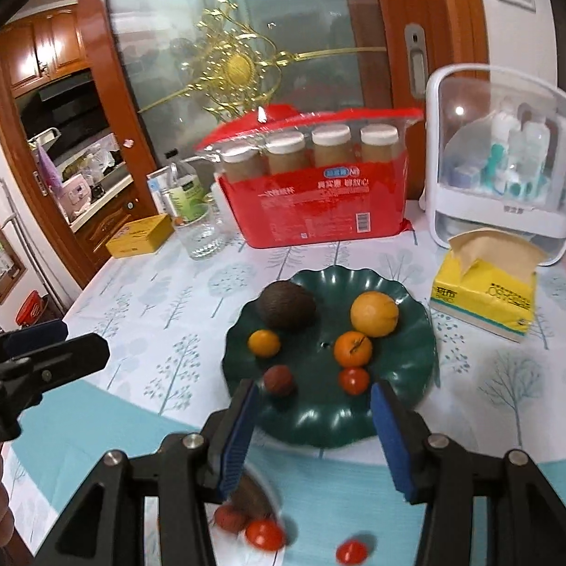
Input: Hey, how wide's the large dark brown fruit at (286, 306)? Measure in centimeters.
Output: Around 7cm across.
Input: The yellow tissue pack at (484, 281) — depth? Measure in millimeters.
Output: The depth is 288mm.
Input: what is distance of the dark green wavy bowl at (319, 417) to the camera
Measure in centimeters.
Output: Approximately 27cm.
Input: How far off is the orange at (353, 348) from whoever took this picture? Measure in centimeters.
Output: Approximately 28cm.
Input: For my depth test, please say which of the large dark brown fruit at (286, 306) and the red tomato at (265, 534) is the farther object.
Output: The large dark brown fruit, by depth.
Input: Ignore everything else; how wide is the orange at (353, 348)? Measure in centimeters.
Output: 4cm wide.
